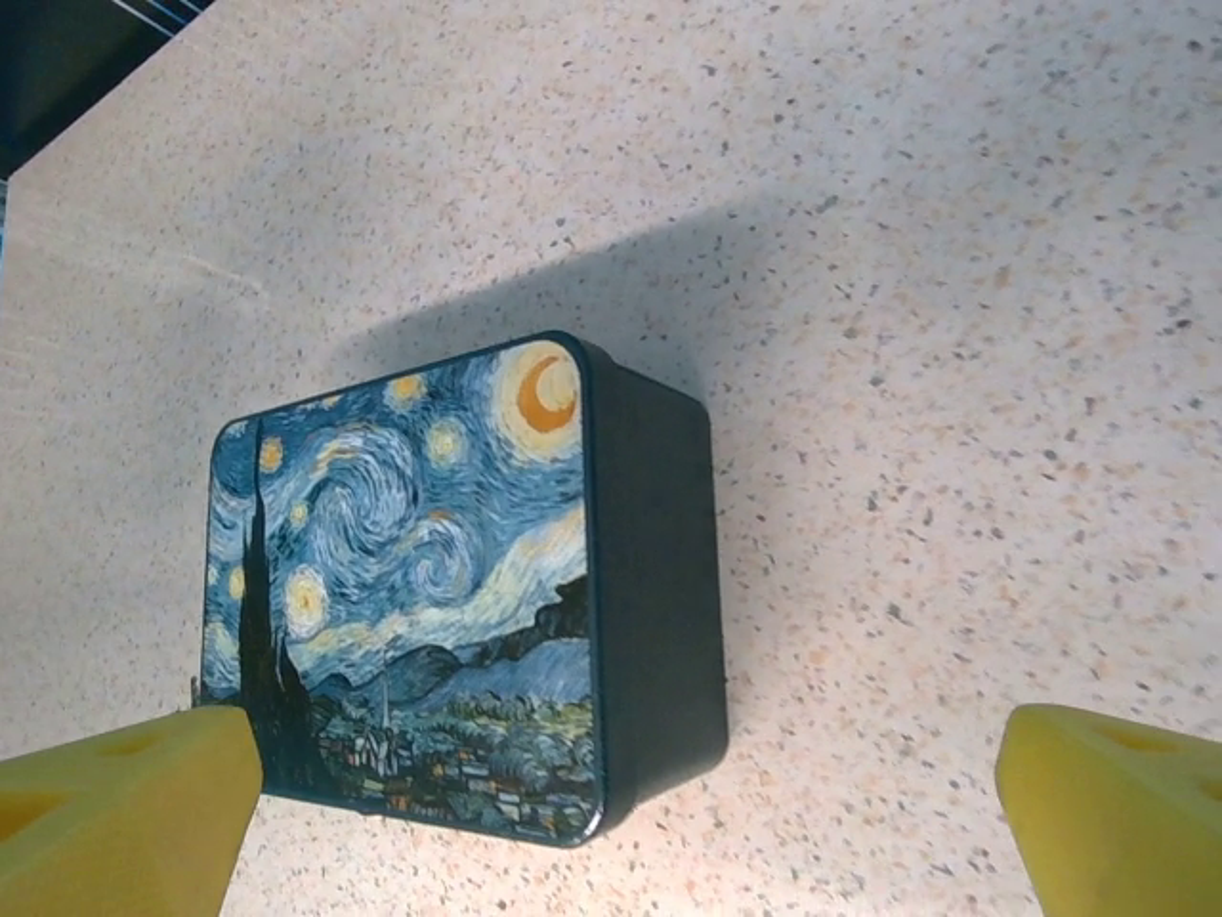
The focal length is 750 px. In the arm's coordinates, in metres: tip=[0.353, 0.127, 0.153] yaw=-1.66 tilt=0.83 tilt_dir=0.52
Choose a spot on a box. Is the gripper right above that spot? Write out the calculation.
Box: pixel (459, 593)
Spot straight below the gripper: (893, 667)
Offset right in the picture ~ -0.095 m
Offset up in the picture ~ 0.022 m
Picture right, in the arm's axes = (cos(yaw), sin(yaw)) = (cos(-1.66), sin(-1.66)) = (-0.089, -0.996)
Picture up, in the arm's axes = (-sin(yaw), cos(yaw)) = (0.996, -0.089)
Move = offset right * picture right + offset up * picture up = -0.095 * (-0.089, -0.996) + 0.022 * (0.996, -0.089) = (0.030, 0.093) m
Goal = tip + move = (0.353, 0.127) + (0.030, 0.093) = (0.383, 0.220) m
Length of the move = sqrt(0.030**2 + 0.093**2) = 0.098 m
Lined up (within 0.02 m)? 0.098 >= 0.02, so no
